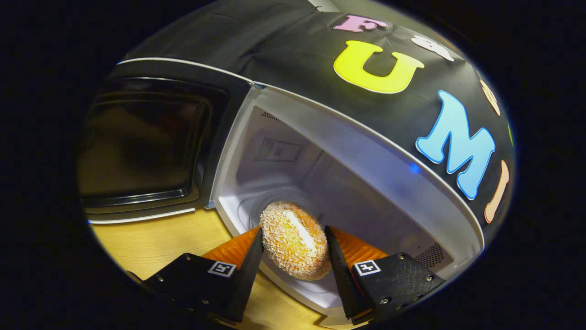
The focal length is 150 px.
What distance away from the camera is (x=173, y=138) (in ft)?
0.390

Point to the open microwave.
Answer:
[293,151]

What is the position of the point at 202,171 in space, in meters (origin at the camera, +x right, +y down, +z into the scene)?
(-0.127, 0.006, 0.176)

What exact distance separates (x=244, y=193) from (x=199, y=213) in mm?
93

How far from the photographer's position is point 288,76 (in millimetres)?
511

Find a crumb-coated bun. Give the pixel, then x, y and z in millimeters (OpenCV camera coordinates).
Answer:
(295, 239), at (1, 68, 110)

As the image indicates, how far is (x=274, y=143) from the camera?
9.35 inches

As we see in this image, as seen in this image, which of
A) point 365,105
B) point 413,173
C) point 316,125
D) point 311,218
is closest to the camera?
point 413,173

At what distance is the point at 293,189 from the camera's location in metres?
0.317

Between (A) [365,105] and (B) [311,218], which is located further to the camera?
(A) [365,105]

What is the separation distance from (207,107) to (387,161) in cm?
17.1

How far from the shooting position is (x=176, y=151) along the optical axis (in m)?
0.132

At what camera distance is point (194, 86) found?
9.5 centimetres

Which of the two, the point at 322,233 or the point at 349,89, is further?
the point at 349,89

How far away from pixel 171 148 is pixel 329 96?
499 millimetres

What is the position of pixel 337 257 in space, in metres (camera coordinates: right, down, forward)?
(0.031, 0.073, 0.085)

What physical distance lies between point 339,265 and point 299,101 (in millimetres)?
143

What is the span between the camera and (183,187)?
0.561 ft

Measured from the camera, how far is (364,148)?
83 mm
